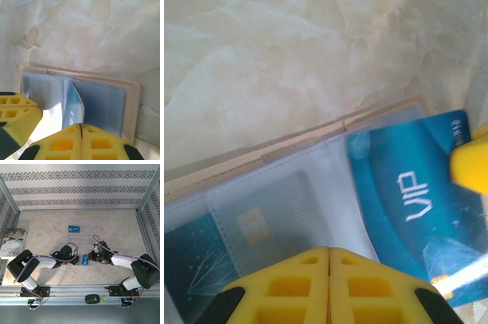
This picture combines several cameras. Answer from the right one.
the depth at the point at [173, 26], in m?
Roughly 0.093 meters.

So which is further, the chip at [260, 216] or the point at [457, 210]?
The point at [457, 210].

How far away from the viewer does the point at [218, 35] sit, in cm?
Roughly 10.1 centimeters.

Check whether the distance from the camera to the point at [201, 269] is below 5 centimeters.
No.

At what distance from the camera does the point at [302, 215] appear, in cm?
Roughly 10.4 centimeters.

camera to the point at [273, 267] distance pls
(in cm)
Roughly 7.5 centimeters.

